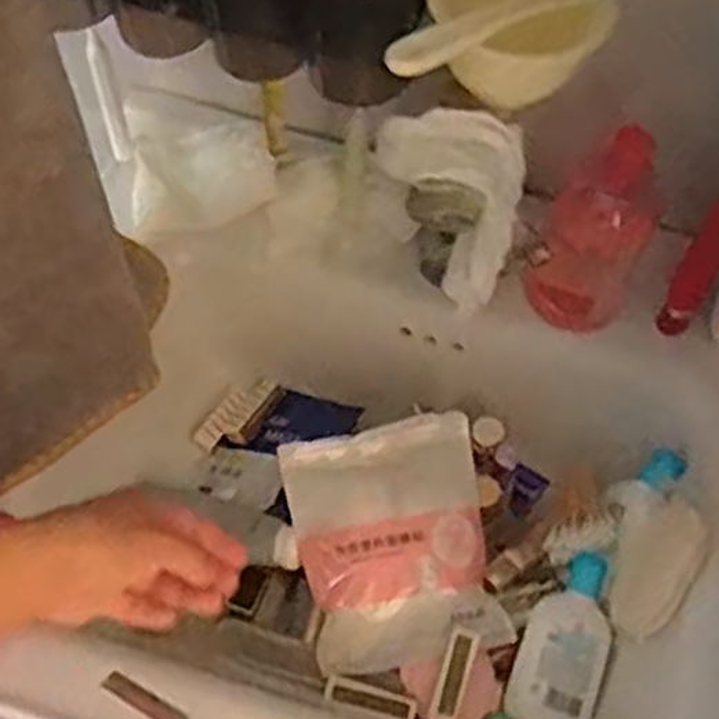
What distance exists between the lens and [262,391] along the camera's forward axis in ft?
2.928

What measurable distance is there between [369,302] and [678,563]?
32.7 centimetres

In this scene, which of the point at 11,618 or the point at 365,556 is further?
the point at 365,556

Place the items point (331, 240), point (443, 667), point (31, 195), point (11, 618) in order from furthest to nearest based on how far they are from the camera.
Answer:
point (331, 240)
point (443, 667)
point (31, 195)
point (11, 618)

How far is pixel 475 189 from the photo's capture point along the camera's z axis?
0.596 meters

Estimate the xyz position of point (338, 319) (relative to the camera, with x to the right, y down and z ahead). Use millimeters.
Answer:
(-18, -34, 872)

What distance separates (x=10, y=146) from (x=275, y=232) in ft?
0.885

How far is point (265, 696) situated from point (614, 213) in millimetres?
414

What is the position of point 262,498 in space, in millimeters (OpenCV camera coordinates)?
(-78, 112, 811)

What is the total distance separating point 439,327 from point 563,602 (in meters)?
0.243

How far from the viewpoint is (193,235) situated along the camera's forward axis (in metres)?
0.835

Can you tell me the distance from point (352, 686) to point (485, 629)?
104 millimetres

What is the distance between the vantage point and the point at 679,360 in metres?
0.798

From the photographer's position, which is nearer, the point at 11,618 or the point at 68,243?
the point at 11,618

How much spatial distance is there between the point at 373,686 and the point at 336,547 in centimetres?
10.1

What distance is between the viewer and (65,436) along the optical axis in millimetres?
717

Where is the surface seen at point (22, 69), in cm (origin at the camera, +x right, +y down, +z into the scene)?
(-19.6, -16.9, 59.4)

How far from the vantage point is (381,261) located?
2.776ft

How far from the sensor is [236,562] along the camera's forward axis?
1.995ft

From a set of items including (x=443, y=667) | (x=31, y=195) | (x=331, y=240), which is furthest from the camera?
(x=331, y=240)

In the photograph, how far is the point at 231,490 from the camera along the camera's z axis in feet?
2.685

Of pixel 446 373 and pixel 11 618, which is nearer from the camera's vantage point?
pixel 11 618

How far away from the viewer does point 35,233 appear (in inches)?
25.73
